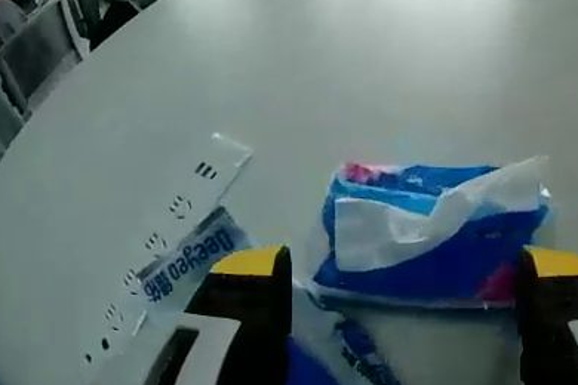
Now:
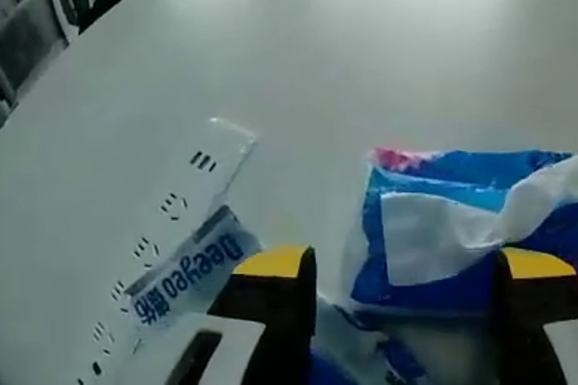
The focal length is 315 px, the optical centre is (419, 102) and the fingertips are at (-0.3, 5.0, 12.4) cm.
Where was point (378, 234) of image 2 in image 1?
[332, 231]
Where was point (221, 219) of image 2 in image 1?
[217, 218]
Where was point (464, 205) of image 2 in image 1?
[401, 209]
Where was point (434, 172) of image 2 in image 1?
[393, 182]
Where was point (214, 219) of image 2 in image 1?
[211, 218]
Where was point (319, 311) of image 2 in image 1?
[294, 305]
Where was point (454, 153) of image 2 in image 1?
[413, 167]
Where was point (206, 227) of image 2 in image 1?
[205, 223]
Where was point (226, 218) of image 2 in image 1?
[221, 217]
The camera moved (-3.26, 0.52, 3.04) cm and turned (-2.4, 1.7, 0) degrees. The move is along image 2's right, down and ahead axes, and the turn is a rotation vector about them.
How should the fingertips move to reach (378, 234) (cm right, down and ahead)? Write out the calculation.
In image 1: (332, 231)
Lens distortion: too large to triangulate
Estimated depth ≈ 13.1 cm
Right of the camera ≈ -1.8 cm
Down from the camera ≈ 5.9 cm
From the fingertips = (right, down, depth) − fingertips = (-1.8, 5.9, 13.1) − (-0.3, 5.0, 12.4) = (-1.5, 0.9, 0.7) cm
Between the fingers? maybe
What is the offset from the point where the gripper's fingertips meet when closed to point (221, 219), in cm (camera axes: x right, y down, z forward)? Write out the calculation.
In image 1: (217, 218)
Lens distortion: too large to triangulate
Estimated depth ≈ 14.5 cm
Right of the camera ≈ -11.3 cm
Down from the camera ≈ 6.7 cm
From the fingertips = (right, down, depth) − fingertips = (-11.3, 6.7, 14.5) − (-0.3, 5.0, 12.4) = (-11.0, 1.7, 2.1) cm
Between the fingers? no
